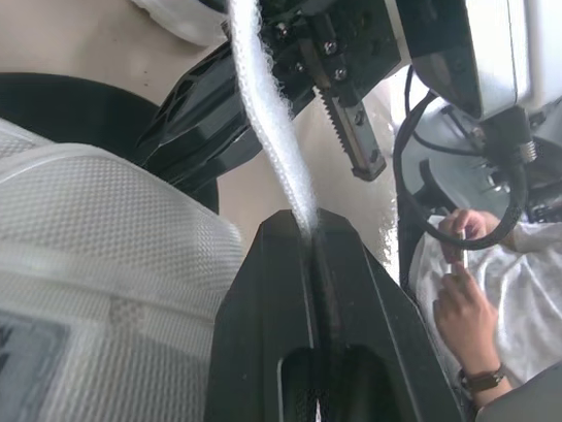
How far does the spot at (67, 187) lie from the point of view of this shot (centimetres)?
Approximately 9.0 centimetres
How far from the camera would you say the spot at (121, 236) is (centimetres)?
Approximately 9.2 centimetres
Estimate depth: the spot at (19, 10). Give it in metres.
Approximately 0.151 metres
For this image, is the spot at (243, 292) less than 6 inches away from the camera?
Yes
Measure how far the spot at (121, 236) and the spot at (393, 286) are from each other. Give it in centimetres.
Approximately 6.0 centimetres
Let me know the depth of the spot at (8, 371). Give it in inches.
Approximately 2.3 inches
